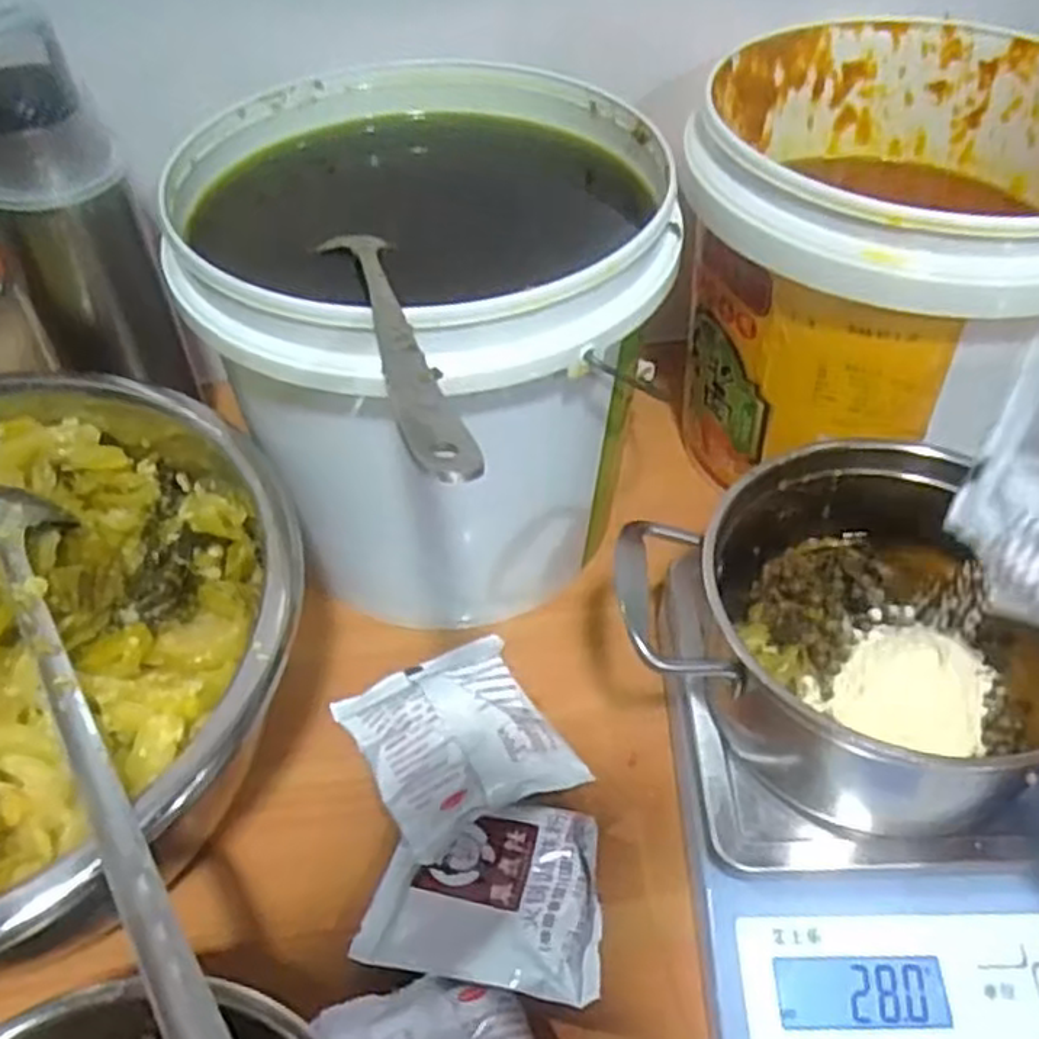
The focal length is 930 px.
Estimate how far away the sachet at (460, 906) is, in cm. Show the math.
Edge pixels: (352, 938), (602, 938)
Actual size ≈ 9.7 cm
Apparent size = 602 - 352 = 250 px
Depth = focal length * actual size / apparent size = 930 * 9.7 / 250 = 36.1 cm
